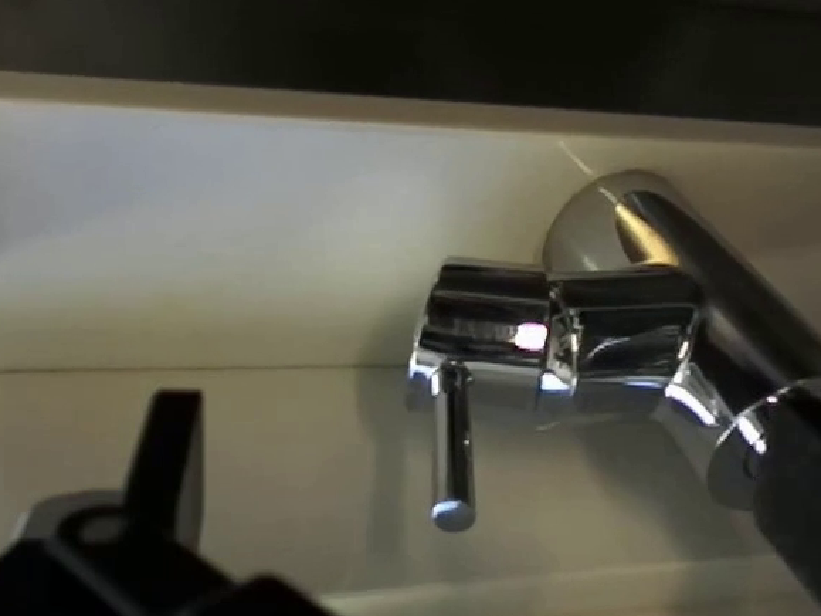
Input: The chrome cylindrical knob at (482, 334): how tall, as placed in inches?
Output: The chrome cylindrical knob at (482, 334) stands 4.8 inches high.
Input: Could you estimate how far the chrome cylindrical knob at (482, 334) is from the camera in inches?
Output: By my estimate, the chrome cylindrical knob at (482, 334) is 11.6 inches from the camera.
